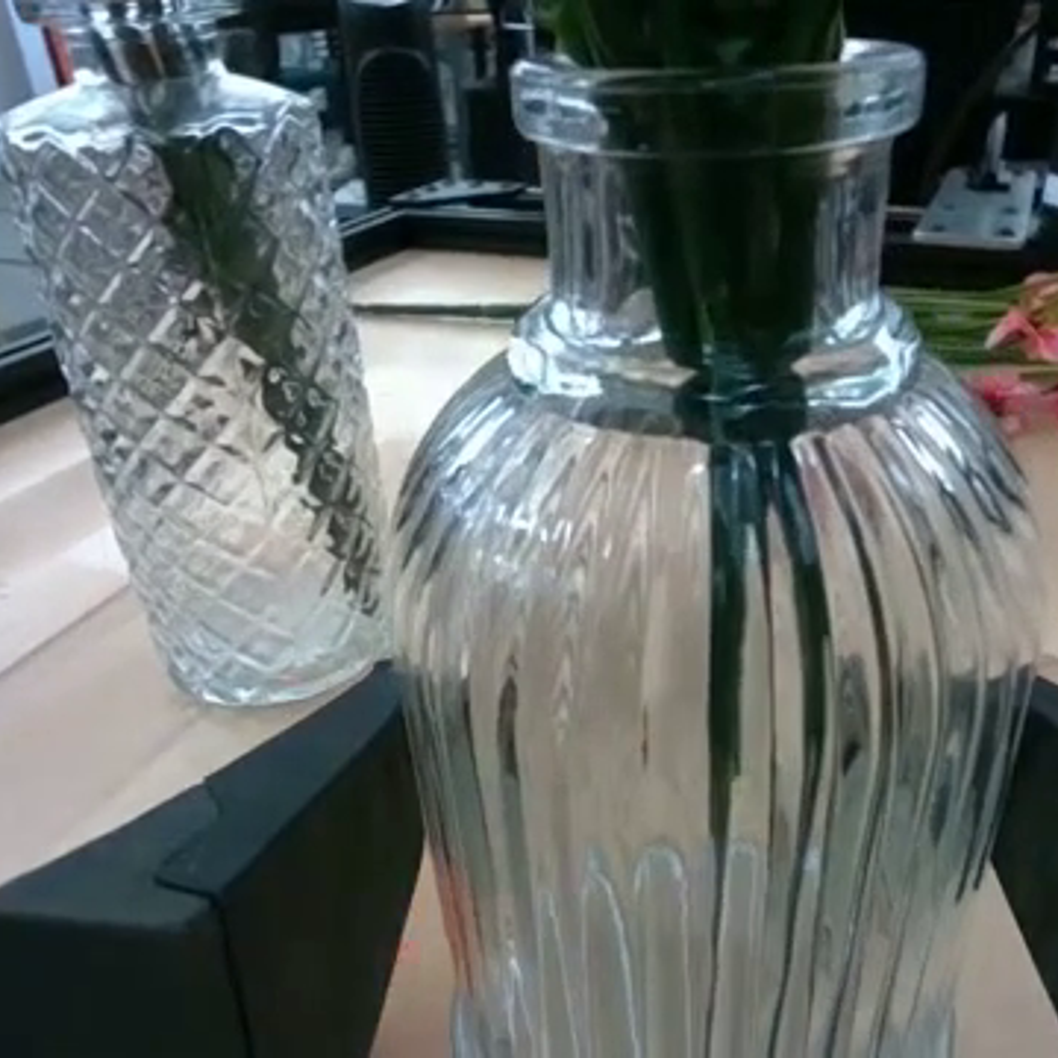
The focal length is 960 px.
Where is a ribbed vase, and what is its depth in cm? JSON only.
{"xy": [715, 677], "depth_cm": 7.4}
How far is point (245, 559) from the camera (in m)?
0.19
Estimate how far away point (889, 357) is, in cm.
7.8
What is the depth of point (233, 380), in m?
0.17
